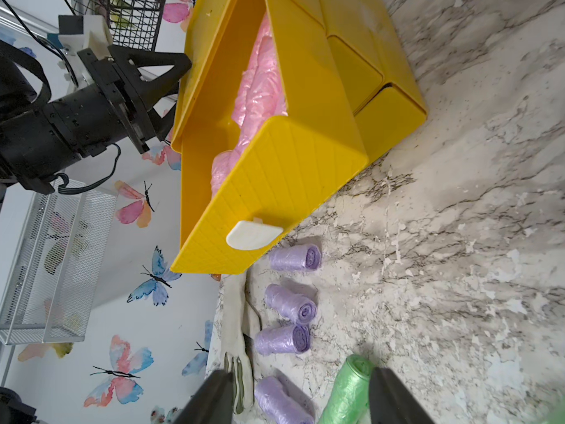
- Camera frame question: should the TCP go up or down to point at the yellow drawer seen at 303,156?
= up
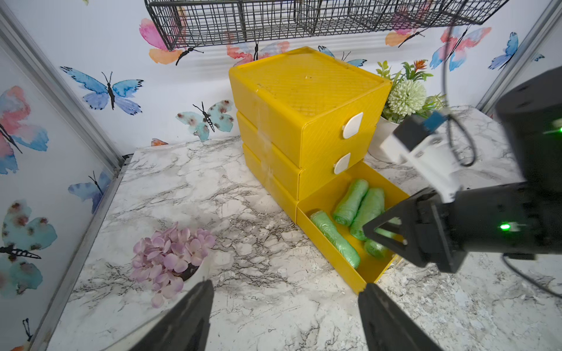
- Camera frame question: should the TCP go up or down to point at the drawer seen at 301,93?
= up
